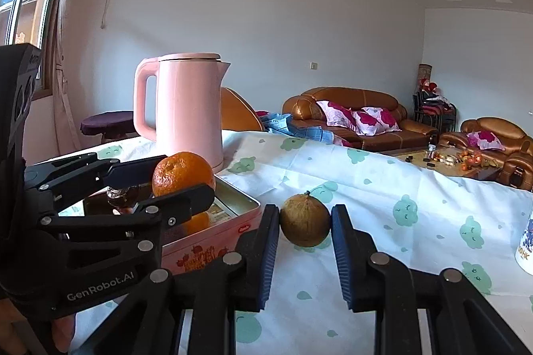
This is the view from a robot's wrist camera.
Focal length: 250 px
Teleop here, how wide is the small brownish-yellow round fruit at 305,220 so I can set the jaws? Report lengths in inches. 1.1 in
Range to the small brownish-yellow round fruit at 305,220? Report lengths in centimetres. 11.3 cm
